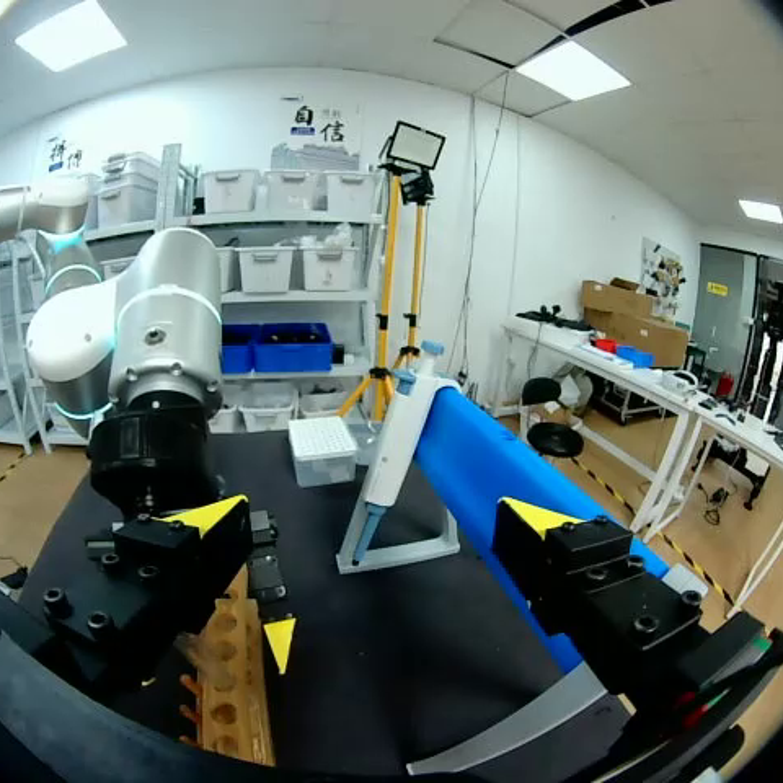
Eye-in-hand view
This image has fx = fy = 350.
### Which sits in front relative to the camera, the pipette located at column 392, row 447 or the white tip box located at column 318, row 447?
The pipette.

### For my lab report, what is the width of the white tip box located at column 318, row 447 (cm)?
Something like 10.8 cm.

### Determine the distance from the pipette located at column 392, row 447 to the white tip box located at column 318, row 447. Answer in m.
That's roughly 0.310 m.

